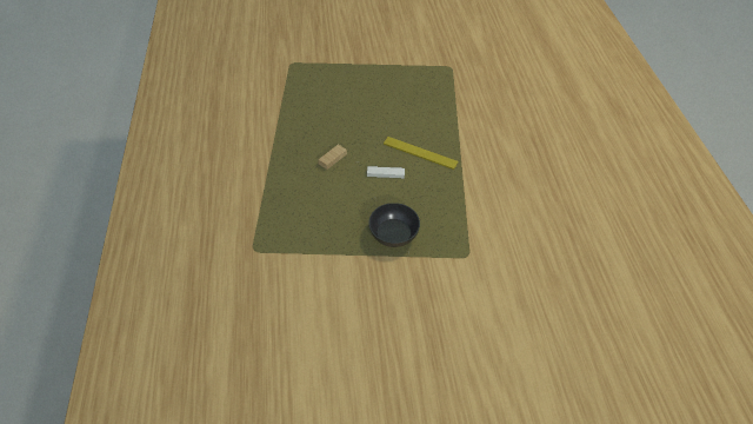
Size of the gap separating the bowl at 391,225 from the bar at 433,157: 15 cm
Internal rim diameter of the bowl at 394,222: 8 cm
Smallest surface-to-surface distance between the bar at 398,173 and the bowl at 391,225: 9 cm
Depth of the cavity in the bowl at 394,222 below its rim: 3 cm
